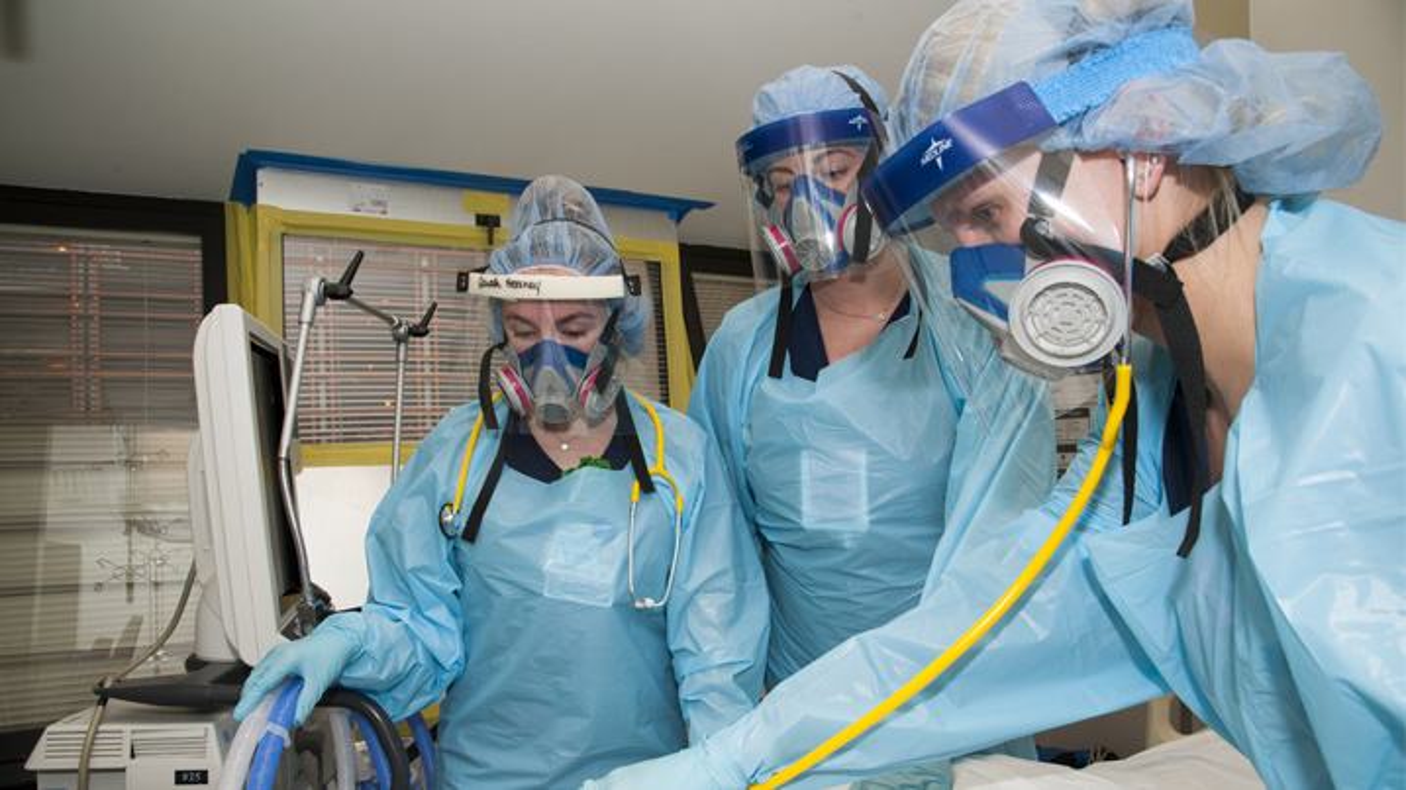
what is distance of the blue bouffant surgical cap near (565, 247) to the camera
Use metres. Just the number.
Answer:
1.48
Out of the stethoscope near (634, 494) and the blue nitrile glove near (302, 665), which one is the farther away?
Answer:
stethoscope
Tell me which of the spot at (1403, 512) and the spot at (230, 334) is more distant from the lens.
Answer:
spot at (230, 334)
